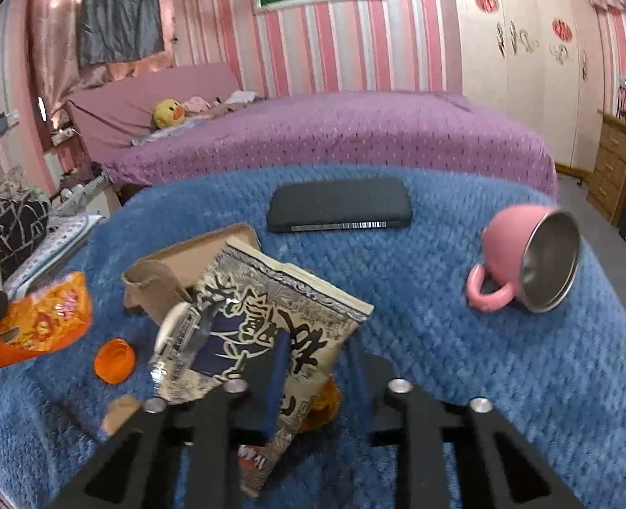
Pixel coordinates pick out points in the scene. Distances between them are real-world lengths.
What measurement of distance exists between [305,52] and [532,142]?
2.394m

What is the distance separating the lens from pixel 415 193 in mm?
298

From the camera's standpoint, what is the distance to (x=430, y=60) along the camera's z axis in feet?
6.356

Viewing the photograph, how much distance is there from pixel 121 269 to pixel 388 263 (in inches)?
11.57

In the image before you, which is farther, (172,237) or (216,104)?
(216,104)

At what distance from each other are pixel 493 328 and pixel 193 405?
0.184 meters

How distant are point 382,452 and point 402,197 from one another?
239mm

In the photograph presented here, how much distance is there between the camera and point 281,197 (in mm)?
305

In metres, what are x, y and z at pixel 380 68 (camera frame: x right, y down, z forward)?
(0.640, -1.798, 2.136)

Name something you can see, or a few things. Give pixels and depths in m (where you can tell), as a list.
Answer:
- brown paper scrap (120, 410)
- torn paper cup (154, 292): 0.173 m
- orange cap (113, 362): 0.168 m
- tipped pink mug (527, 260)
- black phone case (339, 205): 0.282 m

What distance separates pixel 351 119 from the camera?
863 millimetres

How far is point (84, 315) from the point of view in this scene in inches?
4.98

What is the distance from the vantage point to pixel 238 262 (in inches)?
5.33

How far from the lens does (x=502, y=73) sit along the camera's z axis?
4.504 feet

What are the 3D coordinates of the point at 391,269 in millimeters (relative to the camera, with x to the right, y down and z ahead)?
(64, 12, 219)

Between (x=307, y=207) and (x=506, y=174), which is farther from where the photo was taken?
(x=506, y=174)

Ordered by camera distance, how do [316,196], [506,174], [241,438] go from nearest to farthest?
[241,438]
[316,196]
[506,174]

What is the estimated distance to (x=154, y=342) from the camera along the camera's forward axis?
0.187 m
